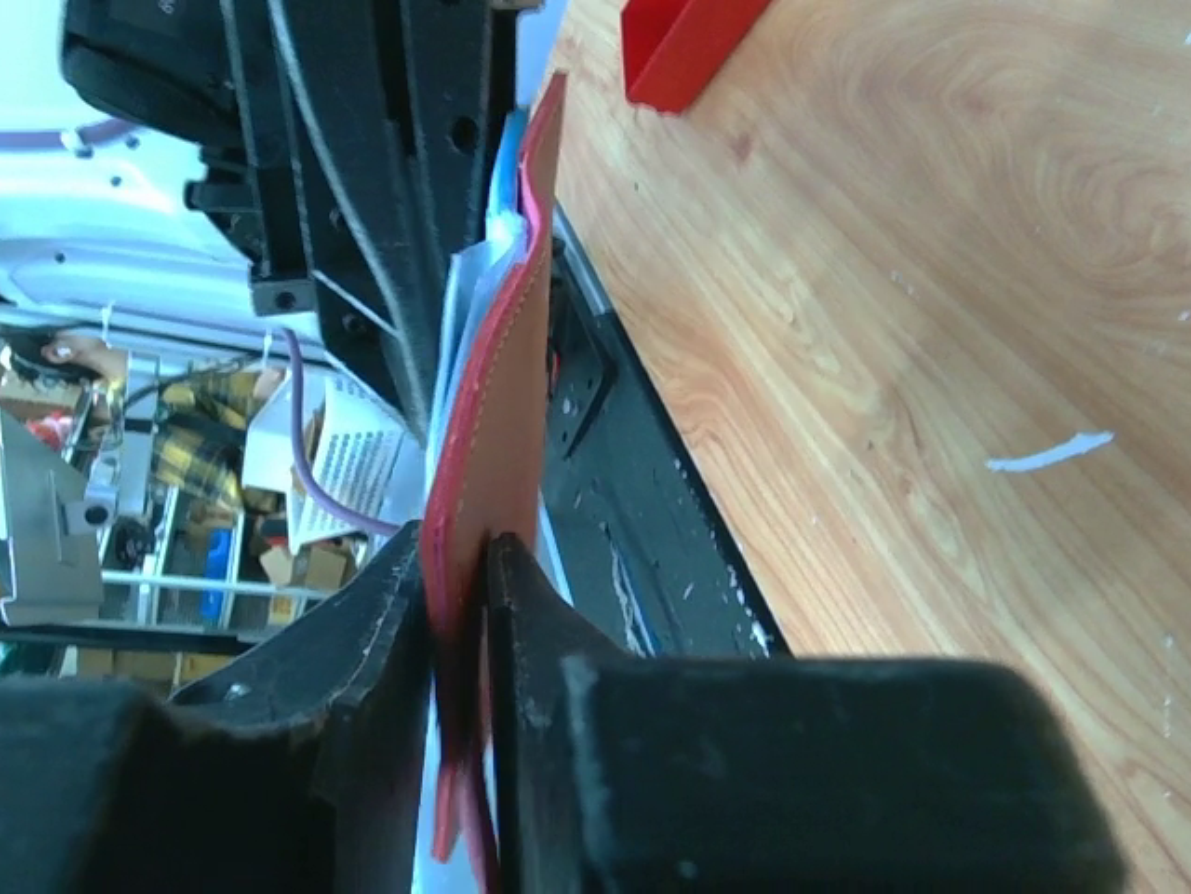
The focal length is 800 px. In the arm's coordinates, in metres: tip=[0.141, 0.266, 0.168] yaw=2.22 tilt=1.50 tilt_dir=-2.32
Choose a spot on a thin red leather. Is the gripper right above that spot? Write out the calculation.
Thin red leather: at (481, 507)
Going straight down, the gripper lands at: (1050, 623)
Gap right in the picture ≈ 0.020 m (measured in the arm's xy plane; from this camera angle, the point appears left of the landing spot)
Gap up in the picture ≈ -0.003 m
Picture right, in the arm's axes = (cos(yaw), sin(yaw)) = (cos(2.22), sin(2.22)) = (-0.605, 0.797)
Picture up, in the arm's axes = (-sin(yaw), cos(yaw)) = (-0.797, -0.605)
Move = gap right · picture right + gap up · picture up = 0.020 · (-0.605, 0.797) + (-0.003) · (-0.797, -0.605) = (-0.010, 0.018) m
Goal = tip + move = (0.141, 0.266) + (-0.010, 0.018) = (0.131, 0.284) m
Distance to move = √((-0.010)² + 0.018²) = 0.021 m
Lined up (within 0.02 m)? 0.021 ≥ 0.02, so no
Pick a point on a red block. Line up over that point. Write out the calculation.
Red block: at (683, 36)
Going straight down, the gripper lands at: (1050, 623)
Gap right in the picture ≈ -0.051 m
Gap up in the picture ≈ 0.290 m
Picture right, in the arm's axes = (cos(yaw), sin(yaw)) = (cos(2.22), sin(2.22)) = (-0.605, 0.797)
Picture up, in the arm's axes = (-sin(yaw), cos(yaw)) = (-0.797, -0.605)
Move = gap right · picture right + gap up · picture up = -0.051 · (-0.605, 0.797) + 0.290 · (-0.797, -0.605) = (-0.200, -0.216) m
Goal = tip + move = (0.141, 0.266) + (-0.200, -0.216) = (-0.059, 0.050) m
Distance to move = √((-0.200)² + (-0.216)²) = 0.294 m
Already lined up (within 0.02 m)? 0.294 ≥ 0.02, so no
